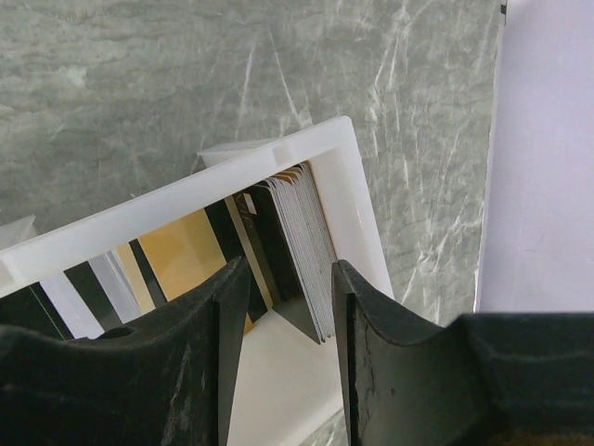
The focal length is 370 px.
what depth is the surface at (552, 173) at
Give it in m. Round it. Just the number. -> 0.35
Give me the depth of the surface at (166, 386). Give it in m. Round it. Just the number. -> 0.06
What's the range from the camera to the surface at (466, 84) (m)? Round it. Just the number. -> 0.31
